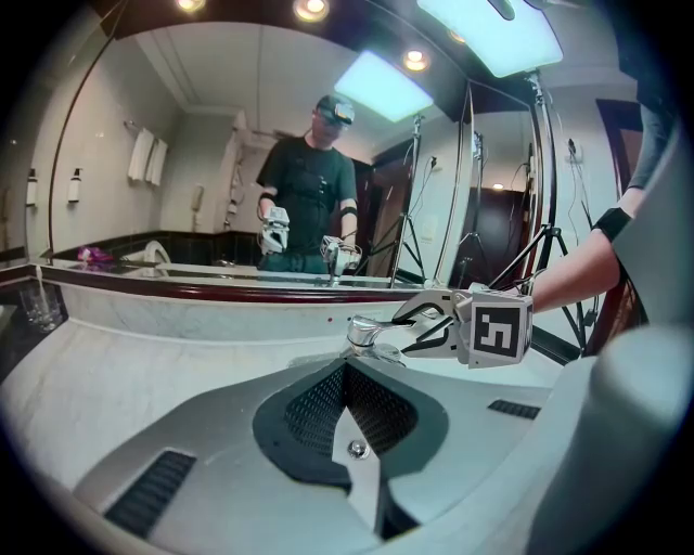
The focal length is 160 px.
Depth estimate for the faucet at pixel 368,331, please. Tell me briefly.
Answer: Around 28.6cm.
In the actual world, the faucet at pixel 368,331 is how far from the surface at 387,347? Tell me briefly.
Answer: Approximately 15.8cm.
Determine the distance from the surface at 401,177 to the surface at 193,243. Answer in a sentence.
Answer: My estimate is 223.2cm.
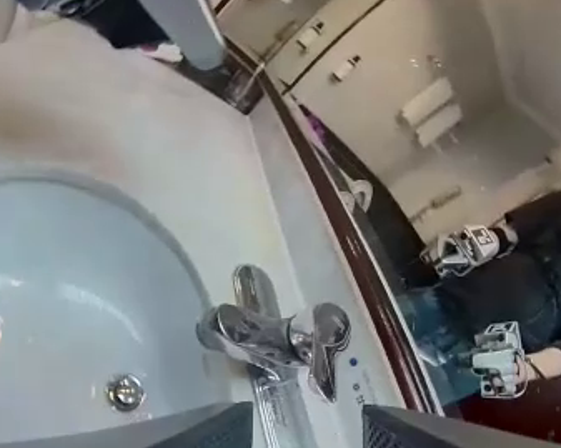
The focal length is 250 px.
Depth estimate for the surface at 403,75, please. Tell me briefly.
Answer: Around 134.4cm.
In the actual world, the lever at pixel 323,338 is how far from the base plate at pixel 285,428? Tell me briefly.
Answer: Approximately 12.0cm.
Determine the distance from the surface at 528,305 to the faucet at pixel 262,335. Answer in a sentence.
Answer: My estimate is 79.3cm.
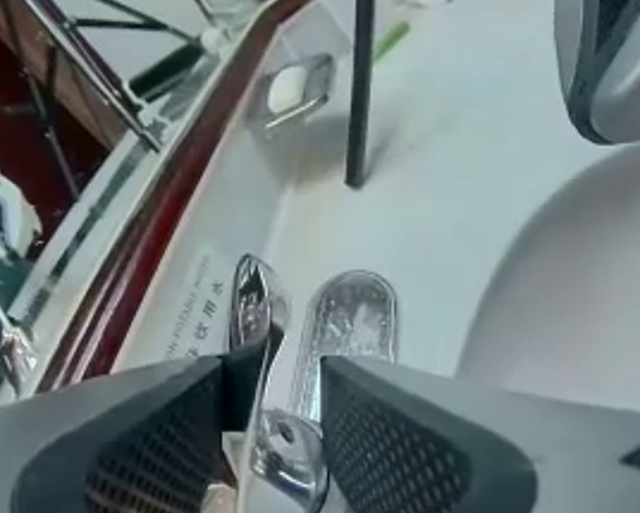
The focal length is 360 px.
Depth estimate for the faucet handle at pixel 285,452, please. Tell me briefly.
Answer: Around 13.1cm.
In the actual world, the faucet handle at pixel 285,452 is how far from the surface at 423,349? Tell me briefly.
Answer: Approximately 11.7cm.
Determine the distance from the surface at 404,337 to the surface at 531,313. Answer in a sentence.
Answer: My estimate is 7.6cm.
